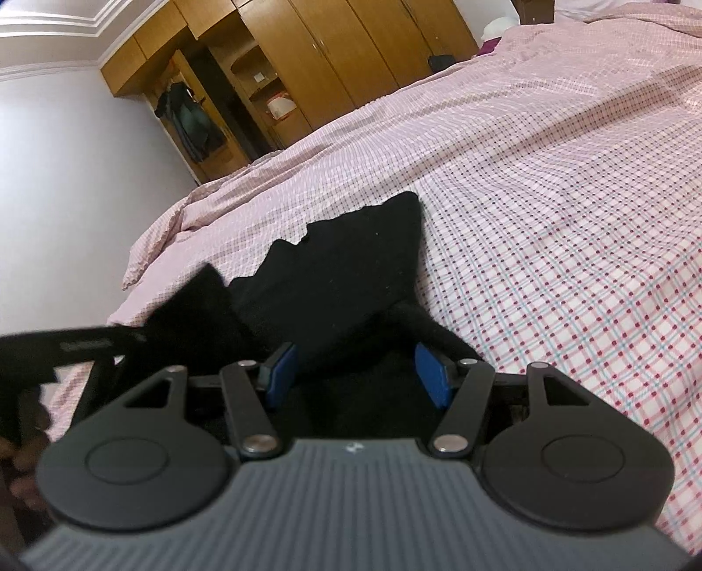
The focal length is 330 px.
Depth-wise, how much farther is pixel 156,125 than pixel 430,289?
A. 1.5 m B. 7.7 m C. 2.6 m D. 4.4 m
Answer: C
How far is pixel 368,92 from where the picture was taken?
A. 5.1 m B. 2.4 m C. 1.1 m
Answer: B
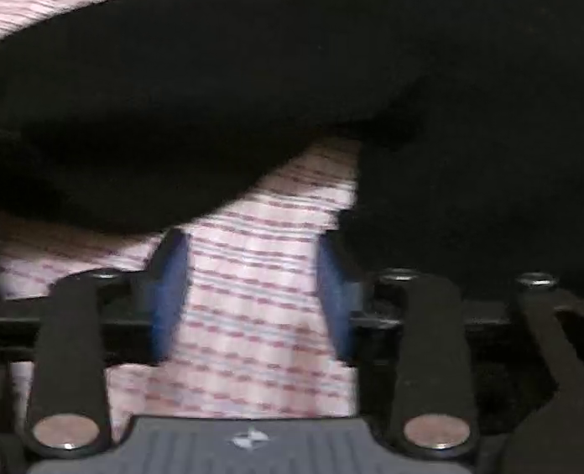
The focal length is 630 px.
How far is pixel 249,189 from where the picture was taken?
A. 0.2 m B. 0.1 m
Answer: A
